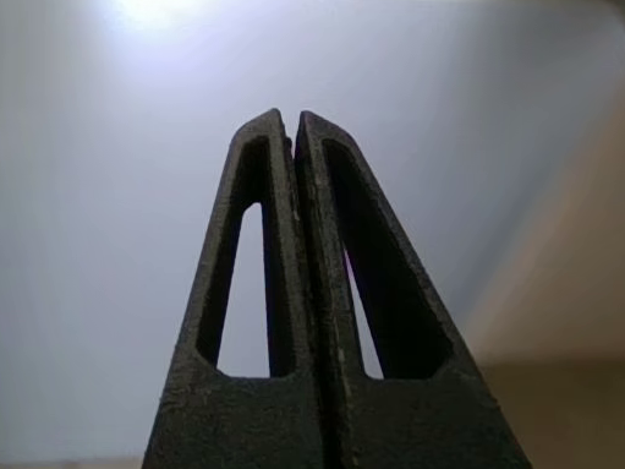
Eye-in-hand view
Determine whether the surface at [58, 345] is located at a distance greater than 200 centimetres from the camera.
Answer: No.
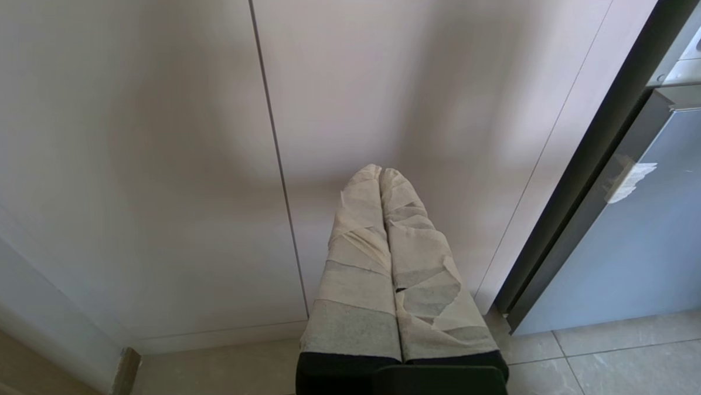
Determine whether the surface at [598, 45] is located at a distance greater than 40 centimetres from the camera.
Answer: Yes.
